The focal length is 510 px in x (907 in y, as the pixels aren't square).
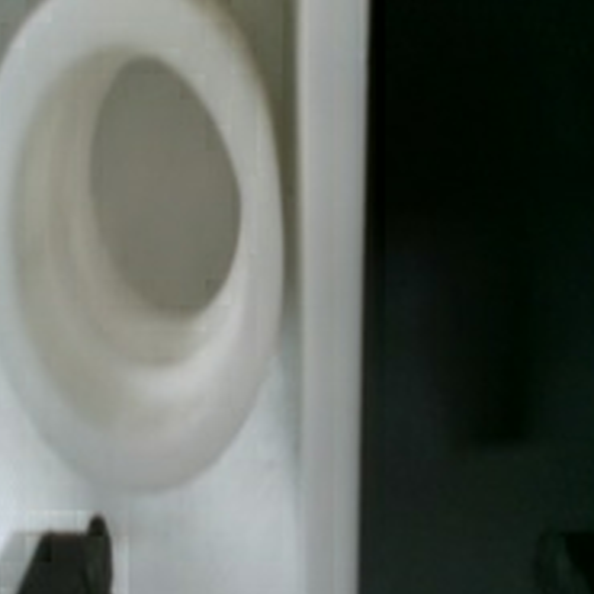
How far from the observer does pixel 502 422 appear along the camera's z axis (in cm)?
9.7

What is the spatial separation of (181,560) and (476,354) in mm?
60

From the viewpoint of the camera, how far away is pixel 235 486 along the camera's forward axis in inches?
3.74

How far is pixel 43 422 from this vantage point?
0.206 ft

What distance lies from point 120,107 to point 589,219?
0.263 ft

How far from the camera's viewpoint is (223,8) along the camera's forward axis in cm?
7.7

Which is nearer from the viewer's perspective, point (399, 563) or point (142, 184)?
point (142, 184)

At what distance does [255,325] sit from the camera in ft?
0.197

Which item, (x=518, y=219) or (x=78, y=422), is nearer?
(x=78, y=422)

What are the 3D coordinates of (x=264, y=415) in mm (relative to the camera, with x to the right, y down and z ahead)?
(-6, 12, 92)

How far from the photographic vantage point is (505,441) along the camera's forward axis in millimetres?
98

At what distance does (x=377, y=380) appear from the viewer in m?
0.094

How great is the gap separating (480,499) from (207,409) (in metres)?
0.062

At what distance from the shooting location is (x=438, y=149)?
86 millimetres

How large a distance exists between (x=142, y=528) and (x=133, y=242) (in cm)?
3.2

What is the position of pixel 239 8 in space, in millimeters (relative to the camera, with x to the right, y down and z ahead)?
(-9, -25, 78)

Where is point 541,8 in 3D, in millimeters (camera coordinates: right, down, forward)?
(39, -26, 83)

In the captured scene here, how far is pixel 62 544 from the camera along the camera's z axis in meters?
0.075

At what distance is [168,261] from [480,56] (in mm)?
54

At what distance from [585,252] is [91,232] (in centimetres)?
8.4
